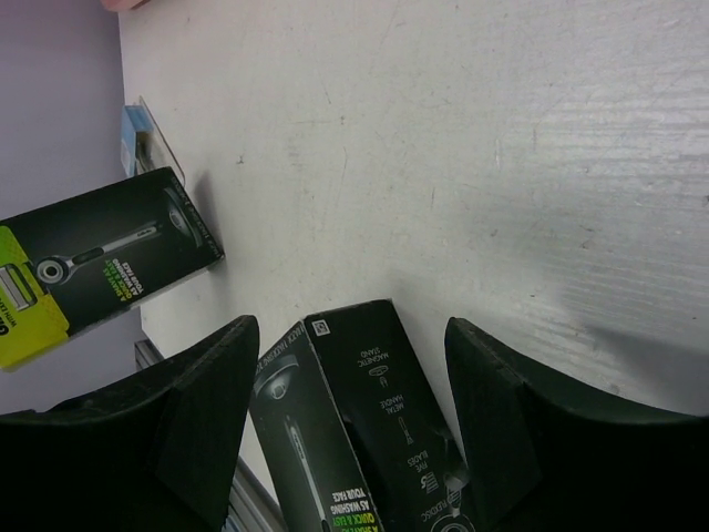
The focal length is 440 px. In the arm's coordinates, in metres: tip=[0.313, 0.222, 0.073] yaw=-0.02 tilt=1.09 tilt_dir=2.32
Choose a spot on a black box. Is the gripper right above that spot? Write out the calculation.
Black box: at (352, 431)
Where the gripper would land: (470, 291)
Offset right in the image ≈ -0.016 m
Offset up in the image ≈ -0.056 m
Image right, in the arm's axes = (cos(yaw), sin(yaw)) = (cos(-0.02), sin(-0.02)) = (1.000, -0.020)
Image up, in the arm's axes = (-sin(yaw), cos(yaw)) = (0.020, 1.000)
Move = offset right · image right + offset up · image up = -0.016 · (1.000, -0.020) + (-0.056) · (0.020, 1.000) = (-0.017, -0.056) m
Target = tip + move = (0.313, 0.222) + (-0.017, -0.056) = (0.296, 0.166) m
Distance to move = √((-0.017)² + (-0.056)²) = 0.059 m
Lined up (within 0.02 m)? 0.059 ≥ 0.02, so no
